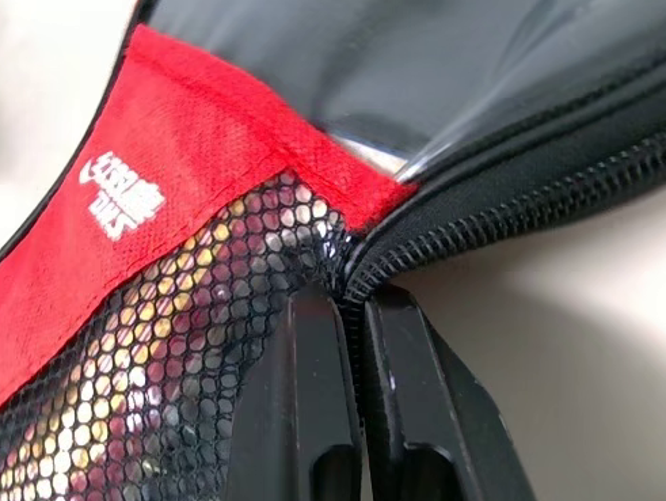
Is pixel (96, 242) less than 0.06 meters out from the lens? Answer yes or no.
No.
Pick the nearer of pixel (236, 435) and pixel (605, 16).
Pixel (236, 435).
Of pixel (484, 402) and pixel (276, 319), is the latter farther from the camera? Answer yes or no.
Yes.
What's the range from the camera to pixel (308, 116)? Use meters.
About 0.112 meters.
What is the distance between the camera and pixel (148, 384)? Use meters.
About 0.108 meters.
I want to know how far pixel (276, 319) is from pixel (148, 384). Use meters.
About 0.032 meters.
